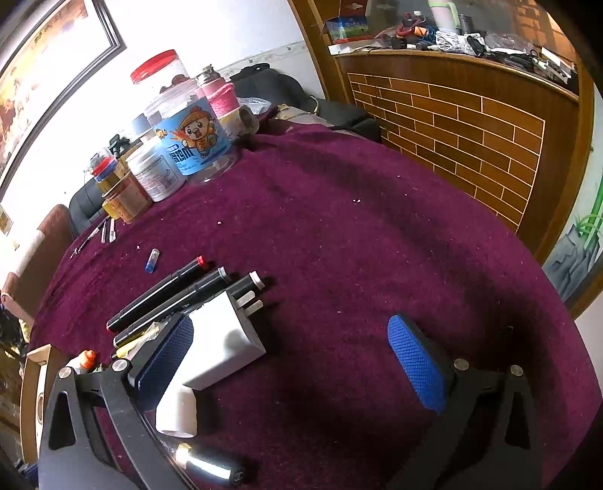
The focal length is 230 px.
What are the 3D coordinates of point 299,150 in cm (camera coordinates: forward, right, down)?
(26.2, 1.2, -11.6)

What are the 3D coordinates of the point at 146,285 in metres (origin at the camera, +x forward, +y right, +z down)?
(0.227, -0.162, 0.044)

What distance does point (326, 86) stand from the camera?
3.947 ft

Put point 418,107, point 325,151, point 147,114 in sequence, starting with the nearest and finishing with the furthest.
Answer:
point 325,151 → point 147,114 → point 418,107

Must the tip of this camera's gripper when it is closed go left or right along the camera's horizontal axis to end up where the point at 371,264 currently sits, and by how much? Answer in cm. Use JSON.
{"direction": "right", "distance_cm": 5.6}

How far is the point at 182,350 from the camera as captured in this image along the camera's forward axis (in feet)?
0.292

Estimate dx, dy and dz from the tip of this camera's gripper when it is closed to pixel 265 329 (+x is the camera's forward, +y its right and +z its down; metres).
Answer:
(0.019, -0.017, 0.019)

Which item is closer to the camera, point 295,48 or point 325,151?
point 325,151

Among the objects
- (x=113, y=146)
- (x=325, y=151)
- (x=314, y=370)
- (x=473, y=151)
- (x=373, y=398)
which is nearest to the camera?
(x=373, y=398)

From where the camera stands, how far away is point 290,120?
390 millimetres

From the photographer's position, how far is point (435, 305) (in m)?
0.117

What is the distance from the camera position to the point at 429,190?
0.156m

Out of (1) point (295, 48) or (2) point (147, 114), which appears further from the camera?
(1) point (295, 48)

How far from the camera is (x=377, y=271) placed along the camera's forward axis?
148 millimetres

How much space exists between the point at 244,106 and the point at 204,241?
0.299 m

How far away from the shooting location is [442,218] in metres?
0.138

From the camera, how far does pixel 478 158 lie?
49.0 cm

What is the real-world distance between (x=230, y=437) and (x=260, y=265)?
0.440ft

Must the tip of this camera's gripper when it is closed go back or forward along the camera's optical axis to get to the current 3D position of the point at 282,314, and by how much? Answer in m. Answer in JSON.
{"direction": "forward", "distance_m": 0.024}

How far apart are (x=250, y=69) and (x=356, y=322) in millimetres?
1575

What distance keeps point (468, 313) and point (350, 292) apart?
8.0 cm

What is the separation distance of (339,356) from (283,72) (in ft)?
5.685

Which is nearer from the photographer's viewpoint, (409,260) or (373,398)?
(373,398)

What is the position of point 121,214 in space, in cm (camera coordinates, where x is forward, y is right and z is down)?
(36.0, -32.3, -6.3)

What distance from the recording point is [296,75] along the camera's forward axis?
1.319 metres

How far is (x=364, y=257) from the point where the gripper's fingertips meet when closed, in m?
0.068

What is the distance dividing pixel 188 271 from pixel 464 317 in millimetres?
217
